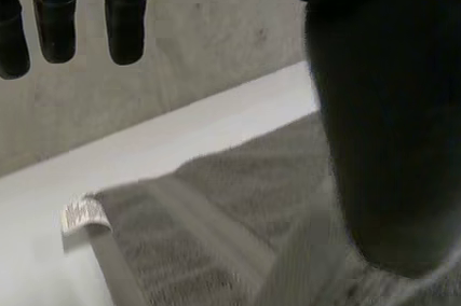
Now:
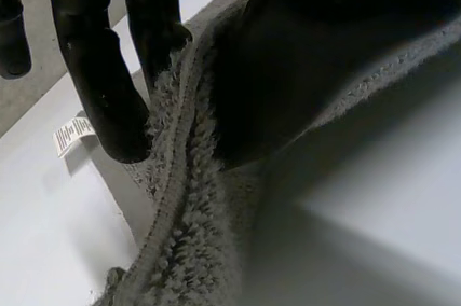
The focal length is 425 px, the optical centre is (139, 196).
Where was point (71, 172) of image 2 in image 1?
[66, 250]
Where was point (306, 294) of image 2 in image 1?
out of view
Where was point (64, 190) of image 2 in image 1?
[49, 263]
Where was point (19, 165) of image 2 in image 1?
[5, 218]
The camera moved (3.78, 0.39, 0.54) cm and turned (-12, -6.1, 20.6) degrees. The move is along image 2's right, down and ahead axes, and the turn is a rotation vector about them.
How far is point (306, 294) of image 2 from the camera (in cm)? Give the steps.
Same point in image 1: out of view, so can't triangulate
Depth ≈ 14.3 cm
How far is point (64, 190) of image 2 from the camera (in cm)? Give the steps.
Same point in image 1: (49, 263)
Lens distortion: small
With the camera's turn undone = (49, 263) rotated by (12, 6.1, -20.6) degrees = (108, 193)
Parallax in x = 108 − 64 = 44 px
Pixels from centre = 108 − 139 = -31 px
Depth = (focal length × move right − pixels from centre × move ahead) / parallax = (425 × 3.78 − (-31) × 0.54) / 44 = (1606.5 − (-16.74)) / 44 = 1623.24 / 44 = 36.9 cm
